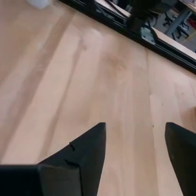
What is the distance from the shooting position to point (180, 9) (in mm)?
2090

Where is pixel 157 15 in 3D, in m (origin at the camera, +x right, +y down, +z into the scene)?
(0.172, -0.238, 0.494)

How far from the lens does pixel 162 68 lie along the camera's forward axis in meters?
0.519

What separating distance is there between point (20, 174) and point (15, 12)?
16.48 inches

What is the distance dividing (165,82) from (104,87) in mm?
215

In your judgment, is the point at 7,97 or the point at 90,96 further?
the point at 90,96

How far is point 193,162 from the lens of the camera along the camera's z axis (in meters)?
0.070

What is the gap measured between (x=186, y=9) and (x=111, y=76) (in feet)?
7.115

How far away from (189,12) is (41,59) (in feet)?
7.514

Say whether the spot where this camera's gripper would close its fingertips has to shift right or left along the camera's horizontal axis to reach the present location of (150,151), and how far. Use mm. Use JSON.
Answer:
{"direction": "right", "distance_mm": 73}

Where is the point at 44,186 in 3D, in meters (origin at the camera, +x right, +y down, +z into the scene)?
(-0.011, 0.019, 0.038)

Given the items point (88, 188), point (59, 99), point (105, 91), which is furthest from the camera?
point (105, 91)

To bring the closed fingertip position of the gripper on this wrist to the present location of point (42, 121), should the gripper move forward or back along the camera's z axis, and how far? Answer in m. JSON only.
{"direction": "forward", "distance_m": 0.160}

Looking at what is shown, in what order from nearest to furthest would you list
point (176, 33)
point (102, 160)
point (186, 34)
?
point (102, 160) → point (176, 33) → point (186, 34)

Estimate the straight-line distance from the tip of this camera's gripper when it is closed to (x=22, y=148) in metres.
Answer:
0.179

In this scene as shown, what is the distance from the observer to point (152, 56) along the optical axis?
534 millimetres

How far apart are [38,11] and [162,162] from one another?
0.417 meters

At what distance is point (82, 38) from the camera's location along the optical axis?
16.83 inches

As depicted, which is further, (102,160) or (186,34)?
(186,34)

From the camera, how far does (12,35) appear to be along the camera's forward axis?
1.113 feet

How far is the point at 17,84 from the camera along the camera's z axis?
0.935 feet

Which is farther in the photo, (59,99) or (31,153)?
(59,99)

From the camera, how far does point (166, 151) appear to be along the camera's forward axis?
334mm

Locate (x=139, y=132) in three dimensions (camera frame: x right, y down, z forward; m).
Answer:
(0.079, 0.066, 0.332)

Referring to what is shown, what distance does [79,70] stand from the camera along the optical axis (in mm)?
362

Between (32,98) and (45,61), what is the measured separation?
8.7cm

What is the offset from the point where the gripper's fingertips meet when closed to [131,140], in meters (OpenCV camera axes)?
(0.037, 0.057, 0.205)
